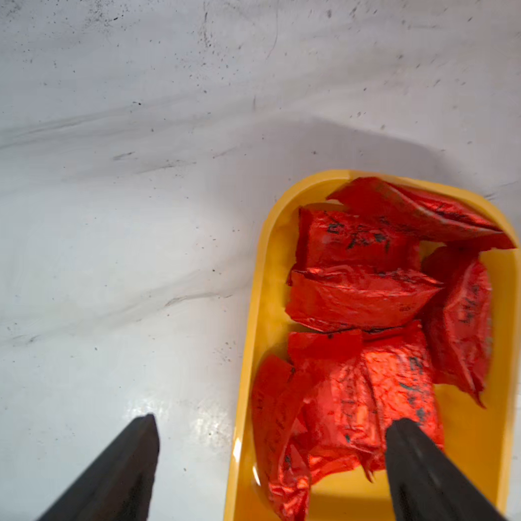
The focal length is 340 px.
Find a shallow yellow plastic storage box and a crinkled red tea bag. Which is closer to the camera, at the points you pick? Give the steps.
Shallow yellow plastic storage box: pixel (351, 509), depth ≈ 25.4 cm
Crinkled red tea bag: pixel (341, 297), depth ≈ 20.9 cm
Comparison: 20.9 < 25.4
Answer: crinkled red tea bag
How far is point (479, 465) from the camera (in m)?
0.214
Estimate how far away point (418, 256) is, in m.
0.246
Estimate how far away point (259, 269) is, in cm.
19.1
